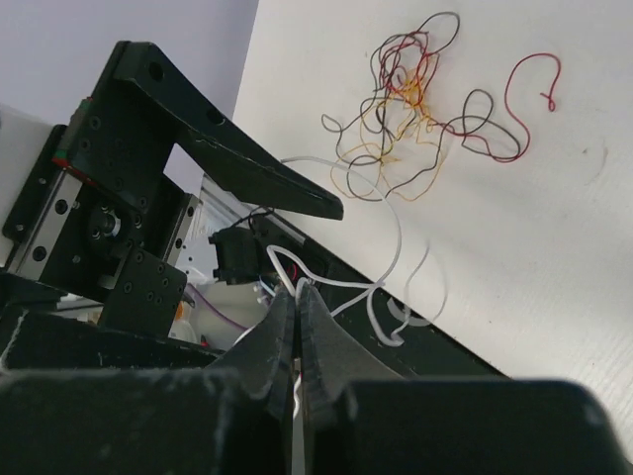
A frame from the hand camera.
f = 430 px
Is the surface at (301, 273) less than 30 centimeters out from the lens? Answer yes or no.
no

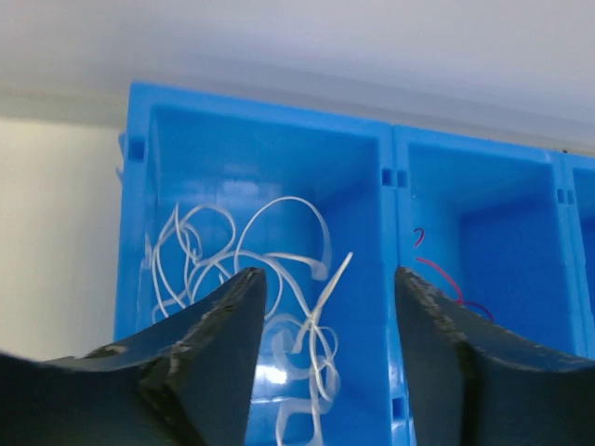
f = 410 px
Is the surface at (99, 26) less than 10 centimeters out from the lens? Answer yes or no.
no

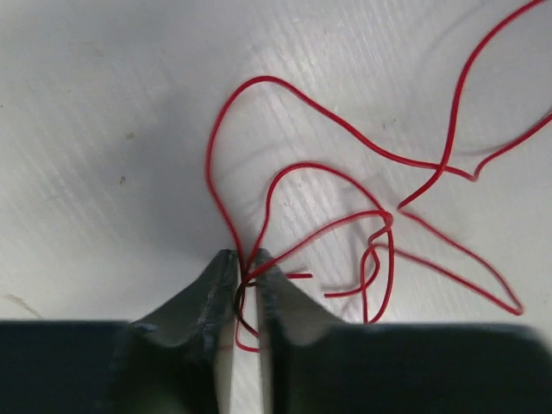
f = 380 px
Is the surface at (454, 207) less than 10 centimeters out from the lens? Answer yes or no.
no

